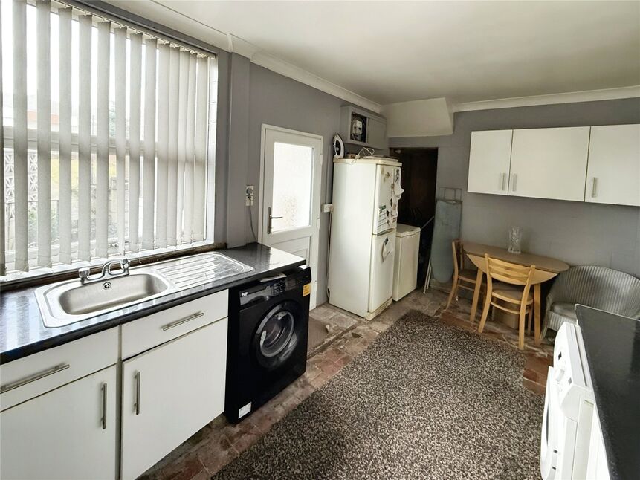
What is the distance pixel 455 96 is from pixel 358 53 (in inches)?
61.8

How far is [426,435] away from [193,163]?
231 centimetres

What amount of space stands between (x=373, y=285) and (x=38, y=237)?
2634 mm

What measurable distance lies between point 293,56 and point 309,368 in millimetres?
2463

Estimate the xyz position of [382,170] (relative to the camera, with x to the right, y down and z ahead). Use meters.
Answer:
(0.61, -0.68, 3.08)

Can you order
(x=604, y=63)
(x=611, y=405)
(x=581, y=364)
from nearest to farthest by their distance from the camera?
1. (x=611, y=405)
2. (x=581, y=364)
3. (x=604, y=63)

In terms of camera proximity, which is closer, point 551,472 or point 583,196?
point 551,472

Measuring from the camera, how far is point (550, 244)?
3.37 m

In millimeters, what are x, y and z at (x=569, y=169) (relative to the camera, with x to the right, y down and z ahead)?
(2334, -658, 2957)

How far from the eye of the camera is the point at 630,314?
2.76 metres

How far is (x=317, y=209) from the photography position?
3318mm

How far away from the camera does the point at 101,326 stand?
4.08 feet

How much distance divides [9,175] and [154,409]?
131 centimetres

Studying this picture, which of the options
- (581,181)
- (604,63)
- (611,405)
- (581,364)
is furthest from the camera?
(581,181)

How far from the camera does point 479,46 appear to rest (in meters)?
2.15

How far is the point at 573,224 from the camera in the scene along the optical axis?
3.23 metres

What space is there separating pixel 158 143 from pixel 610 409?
95.5 inches

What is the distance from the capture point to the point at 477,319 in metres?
3.49

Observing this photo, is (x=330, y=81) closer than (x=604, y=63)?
No

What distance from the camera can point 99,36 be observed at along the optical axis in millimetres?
1696

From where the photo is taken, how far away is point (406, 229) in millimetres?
3918

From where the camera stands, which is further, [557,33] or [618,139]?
[618,139]

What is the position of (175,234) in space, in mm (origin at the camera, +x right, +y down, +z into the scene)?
(-992, -38, 2160)
